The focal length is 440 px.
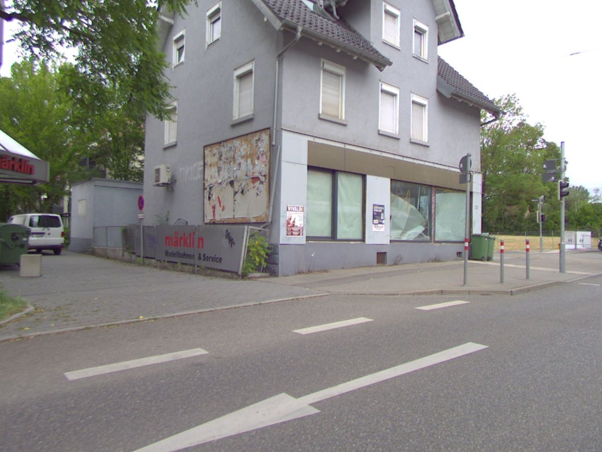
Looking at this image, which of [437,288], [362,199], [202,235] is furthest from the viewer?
[362,199]

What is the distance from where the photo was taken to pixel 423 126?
16.6 m

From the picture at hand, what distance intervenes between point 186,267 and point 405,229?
8.15 meters

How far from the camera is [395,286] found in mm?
10410

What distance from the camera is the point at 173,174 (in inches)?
663

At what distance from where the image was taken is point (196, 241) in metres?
13.5

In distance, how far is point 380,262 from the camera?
1480 cm

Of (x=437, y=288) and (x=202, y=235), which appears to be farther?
(x=202, y=235)

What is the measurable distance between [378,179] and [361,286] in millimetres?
5273

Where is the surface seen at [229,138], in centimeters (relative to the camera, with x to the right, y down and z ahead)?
(-225, -262, 1371)

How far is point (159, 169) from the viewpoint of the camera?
16.6m

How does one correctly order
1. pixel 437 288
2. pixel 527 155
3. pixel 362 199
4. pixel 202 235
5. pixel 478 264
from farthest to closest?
pixel 527 155
pixel 478 264
pixel 362 199
pixel 202 235
pixel 437 288

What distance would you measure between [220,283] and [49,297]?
11.8ft

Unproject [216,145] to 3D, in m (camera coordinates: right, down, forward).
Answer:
(-2.75, -2.52, 14.25)

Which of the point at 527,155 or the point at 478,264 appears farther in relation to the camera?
the point at 527,155

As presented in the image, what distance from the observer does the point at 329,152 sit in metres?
13.1

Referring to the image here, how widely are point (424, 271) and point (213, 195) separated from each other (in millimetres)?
6943

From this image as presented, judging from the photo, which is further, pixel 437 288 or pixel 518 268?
pixel 518 268

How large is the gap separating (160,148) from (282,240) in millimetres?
8716

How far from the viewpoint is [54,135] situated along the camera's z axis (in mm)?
25979

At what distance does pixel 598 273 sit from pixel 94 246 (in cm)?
2068

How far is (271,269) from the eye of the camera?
12099 millimetres

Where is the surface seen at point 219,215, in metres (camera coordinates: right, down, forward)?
(-2.64, -0.32, 14.14)
